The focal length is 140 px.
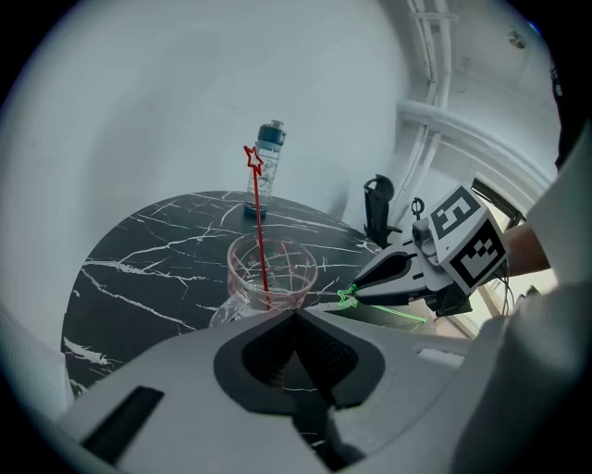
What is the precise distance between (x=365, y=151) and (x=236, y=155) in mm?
1213

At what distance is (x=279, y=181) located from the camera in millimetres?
796

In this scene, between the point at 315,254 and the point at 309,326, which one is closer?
the point at 309,326

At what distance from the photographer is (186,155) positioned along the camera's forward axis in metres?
0.416

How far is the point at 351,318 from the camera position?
0.644 ft

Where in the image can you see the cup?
(272, 271)

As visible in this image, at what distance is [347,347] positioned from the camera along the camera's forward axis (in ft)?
0.168

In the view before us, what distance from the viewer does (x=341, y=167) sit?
1.066 m

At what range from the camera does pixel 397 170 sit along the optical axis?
1526mm

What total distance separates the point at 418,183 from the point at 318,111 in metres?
1.490

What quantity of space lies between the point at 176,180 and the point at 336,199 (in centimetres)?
121.5

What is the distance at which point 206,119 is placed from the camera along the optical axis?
0.390 metres

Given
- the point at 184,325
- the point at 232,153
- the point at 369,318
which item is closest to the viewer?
the point at 184,325

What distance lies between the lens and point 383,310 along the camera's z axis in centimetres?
22.4

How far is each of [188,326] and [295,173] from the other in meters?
0.881

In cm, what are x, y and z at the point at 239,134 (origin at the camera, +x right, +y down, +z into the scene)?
(-24.1, -45.2, 50.5)

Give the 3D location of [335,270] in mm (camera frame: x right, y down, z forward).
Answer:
(88, 71, 292)

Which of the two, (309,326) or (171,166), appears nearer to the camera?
(309,326)
